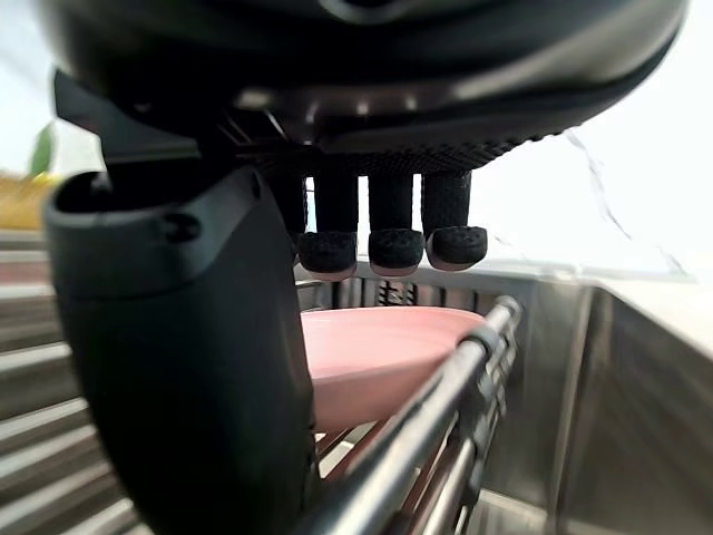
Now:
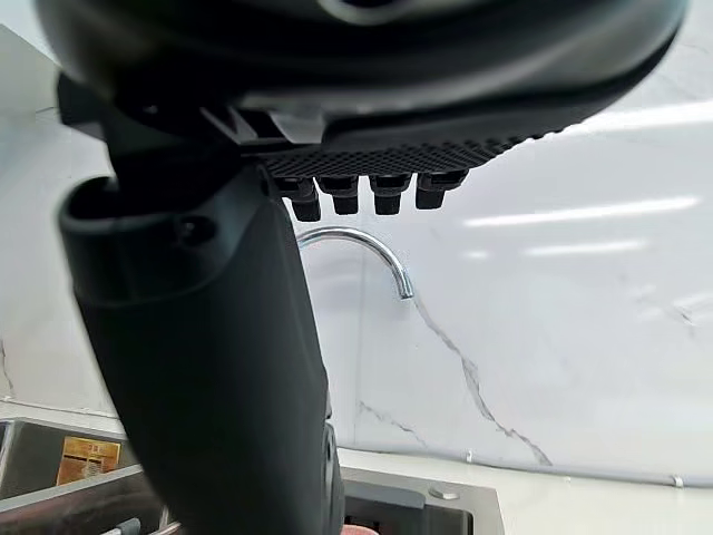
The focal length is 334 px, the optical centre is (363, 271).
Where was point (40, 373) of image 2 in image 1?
hidden
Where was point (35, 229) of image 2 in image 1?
hidden
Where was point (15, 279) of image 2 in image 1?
hidden
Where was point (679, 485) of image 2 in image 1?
out of view
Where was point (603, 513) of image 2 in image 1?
out of view
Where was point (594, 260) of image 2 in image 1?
out of view
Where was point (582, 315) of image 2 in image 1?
out of view
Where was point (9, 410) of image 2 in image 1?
hidden
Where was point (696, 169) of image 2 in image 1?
out of view
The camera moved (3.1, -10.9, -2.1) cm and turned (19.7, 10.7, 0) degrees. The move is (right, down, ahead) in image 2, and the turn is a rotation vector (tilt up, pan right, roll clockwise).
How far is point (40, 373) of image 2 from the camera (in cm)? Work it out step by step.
Same point in image 1: hidden, so can't triangulate
Depth: about 70.9 cm
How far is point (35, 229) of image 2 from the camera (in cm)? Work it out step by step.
Same point in image 1: hidden, so can't triangulate
Depth: about 82.9 cm
